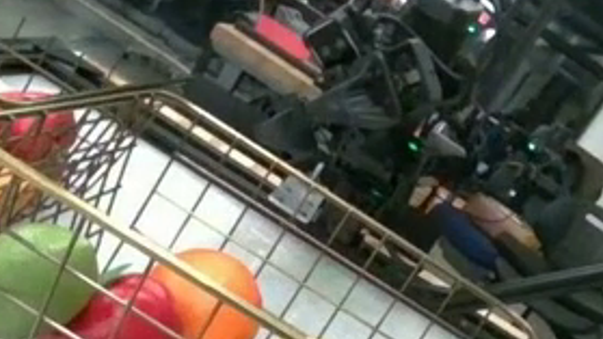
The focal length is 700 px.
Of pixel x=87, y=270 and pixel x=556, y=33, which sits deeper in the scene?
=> Pixel x=556, y=33.
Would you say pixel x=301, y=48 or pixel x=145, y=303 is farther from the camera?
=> Pixel x=301, y=48.
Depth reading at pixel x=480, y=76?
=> Around 73.2 centimetres.
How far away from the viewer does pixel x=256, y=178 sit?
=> Around 82.3 centimetres.
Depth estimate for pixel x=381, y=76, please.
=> Around 58.1 centimetres.
